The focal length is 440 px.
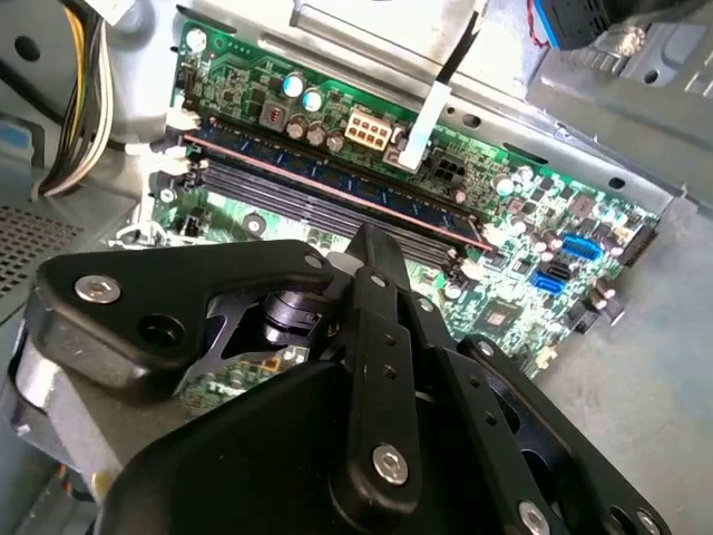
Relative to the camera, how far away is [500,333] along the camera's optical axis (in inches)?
10.39

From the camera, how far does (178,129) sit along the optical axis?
183 millimetres

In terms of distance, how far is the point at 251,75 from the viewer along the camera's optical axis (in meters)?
0.189

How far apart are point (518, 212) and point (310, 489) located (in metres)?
0.191

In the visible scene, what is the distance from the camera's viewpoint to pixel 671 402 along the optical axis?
197 millimetres

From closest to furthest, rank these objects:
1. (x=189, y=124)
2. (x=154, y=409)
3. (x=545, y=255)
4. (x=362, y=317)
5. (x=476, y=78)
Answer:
1. (x=154, y=409)
2. (x=362, y=317)
3. (x=189, y=124)
4. (x=476, y=78)
5. (x=545, y=255)

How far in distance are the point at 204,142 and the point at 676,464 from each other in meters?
0.239

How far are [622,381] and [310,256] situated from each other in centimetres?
19.5

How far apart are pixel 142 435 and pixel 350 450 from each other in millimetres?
30

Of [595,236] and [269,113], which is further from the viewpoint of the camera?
[595,236]

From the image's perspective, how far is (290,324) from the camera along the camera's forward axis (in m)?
0.108

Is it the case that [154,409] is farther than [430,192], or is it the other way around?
[430,192]

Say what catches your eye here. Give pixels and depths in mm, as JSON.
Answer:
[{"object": "ram", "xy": [324, 180], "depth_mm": 185}]

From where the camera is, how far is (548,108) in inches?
7.18

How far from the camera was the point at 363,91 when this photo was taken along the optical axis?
0.638 ft

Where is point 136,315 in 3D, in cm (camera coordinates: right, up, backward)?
(-3.5, -0.8, -6.9)

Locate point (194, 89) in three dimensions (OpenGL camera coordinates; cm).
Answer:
(-7.0, 7.7, -19.1)

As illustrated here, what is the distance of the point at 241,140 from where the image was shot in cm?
18.3
